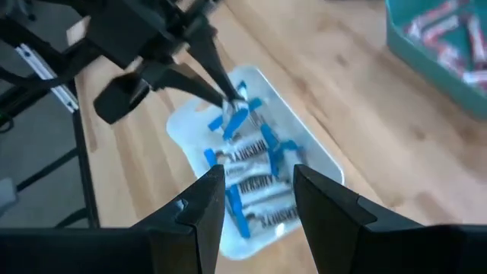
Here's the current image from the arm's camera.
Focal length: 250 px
[INFO] gripper translation to the teal plastic bin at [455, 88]: 22.3cm right, 0.8cm up, 17.4cm forward
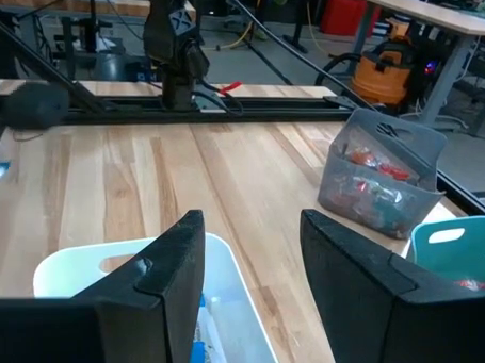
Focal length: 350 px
[INFO] gripper translation to the teal plastic bin at [480, 249]: 25.4cm right, 15.2cm down, 21.2cm forward
